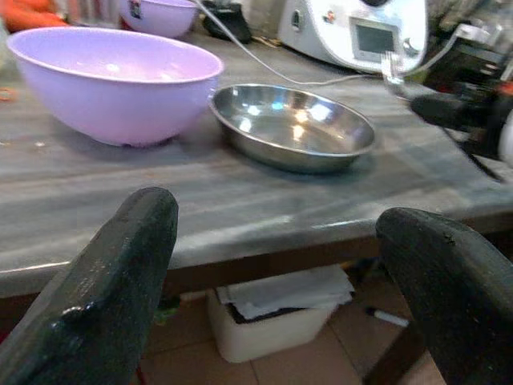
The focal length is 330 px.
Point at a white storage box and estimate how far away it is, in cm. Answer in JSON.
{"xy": [241, 342], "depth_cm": 81.3}
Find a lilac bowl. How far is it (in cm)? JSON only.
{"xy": [123, 87], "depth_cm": 19.4}
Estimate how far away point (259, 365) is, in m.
0.861
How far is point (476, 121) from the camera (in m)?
0.271
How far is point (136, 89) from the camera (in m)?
0.197
